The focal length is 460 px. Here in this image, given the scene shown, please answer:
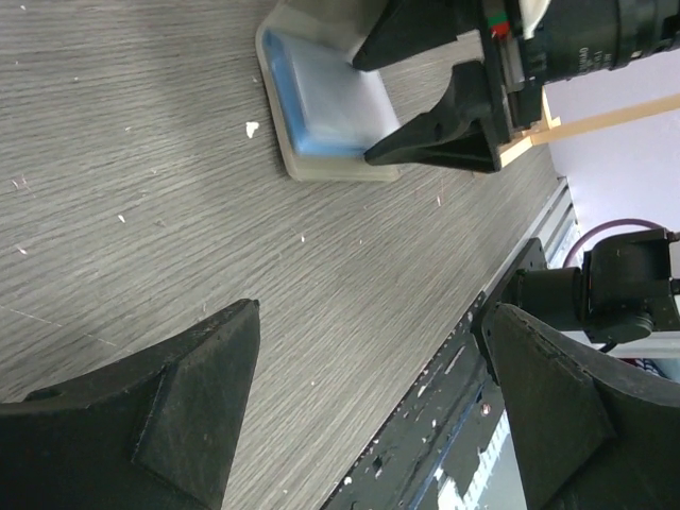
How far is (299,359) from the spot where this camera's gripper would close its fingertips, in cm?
10.5

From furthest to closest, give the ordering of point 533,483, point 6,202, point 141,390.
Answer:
point 6,202, point 533,483, point 141,390

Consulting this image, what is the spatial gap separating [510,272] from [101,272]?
0.382 metres

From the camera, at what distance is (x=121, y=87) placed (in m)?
0.192

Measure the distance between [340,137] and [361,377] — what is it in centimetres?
14.2

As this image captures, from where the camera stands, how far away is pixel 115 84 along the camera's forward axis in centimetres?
19.0

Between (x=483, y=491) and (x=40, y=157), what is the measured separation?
1.216 ft

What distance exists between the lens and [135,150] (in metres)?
0.193

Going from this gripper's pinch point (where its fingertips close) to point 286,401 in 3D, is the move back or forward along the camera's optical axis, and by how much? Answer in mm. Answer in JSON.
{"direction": "forward", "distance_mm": 84}

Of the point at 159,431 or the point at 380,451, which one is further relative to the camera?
the point at 380,451

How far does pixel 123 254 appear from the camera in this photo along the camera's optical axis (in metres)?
0.185

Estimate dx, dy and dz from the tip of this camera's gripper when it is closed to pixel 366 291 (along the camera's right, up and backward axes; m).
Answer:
(0.006, -0.004, -0.142)

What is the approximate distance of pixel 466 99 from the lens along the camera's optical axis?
0.578 ft

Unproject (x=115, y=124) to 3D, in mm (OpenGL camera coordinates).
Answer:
(-88, 51, -188)

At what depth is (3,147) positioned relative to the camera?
16.1cm

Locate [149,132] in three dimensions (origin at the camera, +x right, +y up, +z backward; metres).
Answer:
(-0.078, 0.051, -0.198)

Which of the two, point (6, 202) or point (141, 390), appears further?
point (6, 202)

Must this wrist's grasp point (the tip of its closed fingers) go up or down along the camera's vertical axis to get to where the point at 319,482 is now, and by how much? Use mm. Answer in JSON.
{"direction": "down", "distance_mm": 102}

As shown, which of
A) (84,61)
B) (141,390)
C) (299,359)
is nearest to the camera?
(141,390)

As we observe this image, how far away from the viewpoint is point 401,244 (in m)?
0.325

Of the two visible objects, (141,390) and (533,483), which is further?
(533,483)

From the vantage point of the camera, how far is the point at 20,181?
6.43 inches

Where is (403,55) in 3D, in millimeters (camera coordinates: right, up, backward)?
(39, 121, -276)

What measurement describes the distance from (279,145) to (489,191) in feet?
0.893

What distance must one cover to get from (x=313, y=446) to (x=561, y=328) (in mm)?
280

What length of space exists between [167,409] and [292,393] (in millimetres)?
154

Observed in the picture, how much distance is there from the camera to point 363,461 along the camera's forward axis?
0.269 m
